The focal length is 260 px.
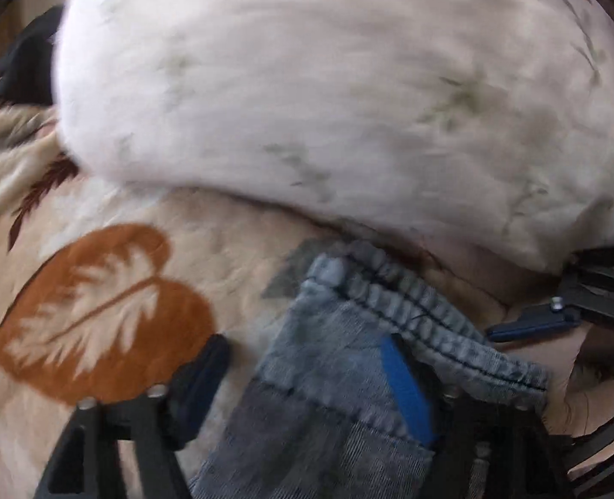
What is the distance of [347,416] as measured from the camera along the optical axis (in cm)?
9.0

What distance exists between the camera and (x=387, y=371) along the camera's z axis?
90 mm

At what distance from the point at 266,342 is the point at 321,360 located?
0.080 ft

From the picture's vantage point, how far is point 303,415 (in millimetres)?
89

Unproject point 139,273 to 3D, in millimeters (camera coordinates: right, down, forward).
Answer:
(-81, 10, 108)

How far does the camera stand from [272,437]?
0.270ft

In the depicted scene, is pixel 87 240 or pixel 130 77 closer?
pixel 130 77

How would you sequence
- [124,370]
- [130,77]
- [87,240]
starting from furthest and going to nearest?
1. [87,240]
2. [124,370]
3. [130,77]

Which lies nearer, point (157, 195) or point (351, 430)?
point (351, 430)

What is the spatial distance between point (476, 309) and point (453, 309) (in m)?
0.04

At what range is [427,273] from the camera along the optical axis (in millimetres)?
136

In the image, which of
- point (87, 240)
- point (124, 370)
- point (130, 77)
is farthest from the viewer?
point (87, 240)

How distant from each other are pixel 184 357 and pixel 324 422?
0.210 ft

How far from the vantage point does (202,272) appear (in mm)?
116

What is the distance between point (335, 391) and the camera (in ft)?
0.31

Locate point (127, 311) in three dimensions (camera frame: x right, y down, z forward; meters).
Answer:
(-0.083, 0.027, 0.099)

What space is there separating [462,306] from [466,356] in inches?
1.69

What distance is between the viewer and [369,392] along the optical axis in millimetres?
94

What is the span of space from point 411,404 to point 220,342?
0.240 ft

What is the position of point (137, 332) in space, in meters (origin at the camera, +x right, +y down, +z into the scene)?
(-0.076, 0.036, 0.095)

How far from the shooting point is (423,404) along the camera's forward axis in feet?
0.21

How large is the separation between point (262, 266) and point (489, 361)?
117mm

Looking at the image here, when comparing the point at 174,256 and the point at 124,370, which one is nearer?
the point at 124,370
